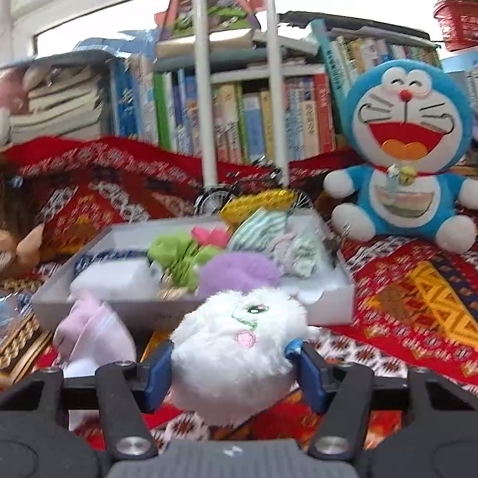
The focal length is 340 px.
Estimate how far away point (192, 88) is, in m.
0.48
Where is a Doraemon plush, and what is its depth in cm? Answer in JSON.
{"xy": [403, 157], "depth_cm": 35.5}
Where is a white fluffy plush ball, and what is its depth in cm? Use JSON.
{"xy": [238, 340], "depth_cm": 13.1}
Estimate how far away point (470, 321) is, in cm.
24.6
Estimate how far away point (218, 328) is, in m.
0.14
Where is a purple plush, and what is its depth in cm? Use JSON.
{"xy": [238, 271], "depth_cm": 29.8}
